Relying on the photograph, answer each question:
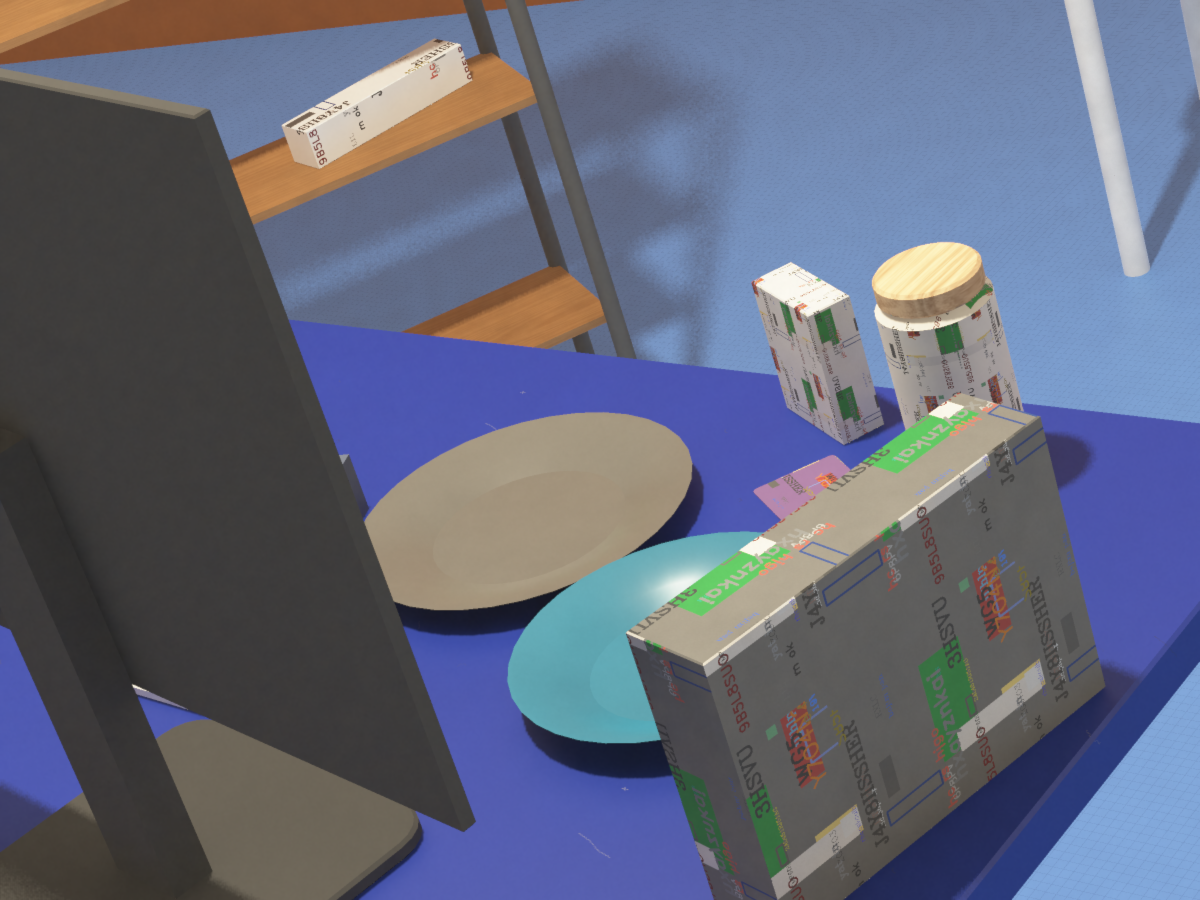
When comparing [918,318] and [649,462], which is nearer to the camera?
[918,318]

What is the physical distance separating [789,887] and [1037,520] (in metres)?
0.215

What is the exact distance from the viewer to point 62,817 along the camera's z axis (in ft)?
5.499

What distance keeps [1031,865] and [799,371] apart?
17.27 inches

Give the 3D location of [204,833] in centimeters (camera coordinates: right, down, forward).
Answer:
(-21.1, 20.4, 162.4)

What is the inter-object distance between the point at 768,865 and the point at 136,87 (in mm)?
3381

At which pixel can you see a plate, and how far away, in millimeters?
(527,509), 1838 millimeters

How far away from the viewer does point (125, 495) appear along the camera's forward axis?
1419 mm

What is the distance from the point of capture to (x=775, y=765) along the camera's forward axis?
54.82 inches

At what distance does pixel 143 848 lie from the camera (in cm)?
157.3

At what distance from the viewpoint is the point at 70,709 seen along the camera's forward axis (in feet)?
5.061

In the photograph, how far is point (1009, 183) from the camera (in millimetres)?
3514

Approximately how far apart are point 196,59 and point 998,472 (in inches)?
132.09

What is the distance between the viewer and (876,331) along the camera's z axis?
3297 mm

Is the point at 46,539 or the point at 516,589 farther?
the point at 516,589

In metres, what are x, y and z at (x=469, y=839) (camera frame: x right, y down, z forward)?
(-0.067, 0.200, 1.569)

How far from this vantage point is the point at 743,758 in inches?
54.26

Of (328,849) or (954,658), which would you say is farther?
(328,849)
